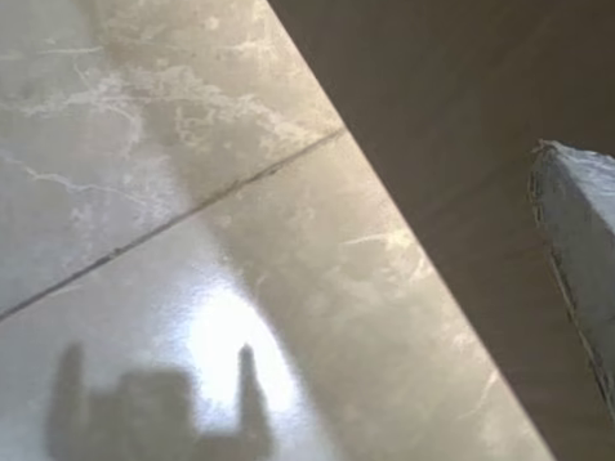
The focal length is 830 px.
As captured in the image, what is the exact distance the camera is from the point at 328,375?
57.6cm

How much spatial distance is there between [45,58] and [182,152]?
0.414ft

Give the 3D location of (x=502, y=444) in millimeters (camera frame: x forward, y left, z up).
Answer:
(582, -124, -141)

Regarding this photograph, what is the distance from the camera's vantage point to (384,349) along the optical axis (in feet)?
1.913

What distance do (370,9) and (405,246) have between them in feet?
0.995

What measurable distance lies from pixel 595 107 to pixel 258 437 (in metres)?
0.391

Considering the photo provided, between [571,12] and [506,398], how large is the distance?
41.2cm

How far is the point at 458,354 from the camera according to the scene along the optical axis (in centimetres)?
58.8

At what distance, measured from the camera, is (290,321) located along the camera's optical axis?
0.580 m

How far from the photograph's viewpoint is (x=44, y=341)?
22.00 inches

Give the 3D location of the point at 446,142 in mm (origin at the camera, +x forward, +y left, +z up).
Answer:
(314, -49, 32)

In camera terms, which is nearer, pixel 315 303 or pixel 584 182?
pixel 584 182

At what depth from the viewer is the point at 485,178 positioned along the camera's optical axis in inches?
11.99

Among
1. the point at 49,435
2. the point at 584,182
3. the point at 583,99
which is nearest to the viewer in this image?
the point at 584,182

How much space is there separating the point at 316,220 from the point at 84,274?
167 millimetres

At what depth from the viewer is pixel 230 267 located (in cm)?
58.2

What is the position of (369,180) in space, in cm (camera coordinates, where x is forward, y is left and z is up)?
(60.3, -4.1, 3.5)

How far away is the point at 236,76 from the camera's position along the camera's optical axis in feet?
1.988

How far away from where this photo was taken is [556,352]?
0.329 metres

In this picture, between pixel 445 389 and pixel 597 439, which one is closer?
pixel 597 439

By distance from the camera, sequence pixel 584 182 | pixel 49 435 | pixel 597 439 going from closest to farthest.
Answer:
pixel 584 182
pixel 597 439
pixel 49 435

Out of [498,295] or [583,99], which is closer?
[583,99]

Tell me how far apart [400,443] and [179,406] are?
0.148 metres
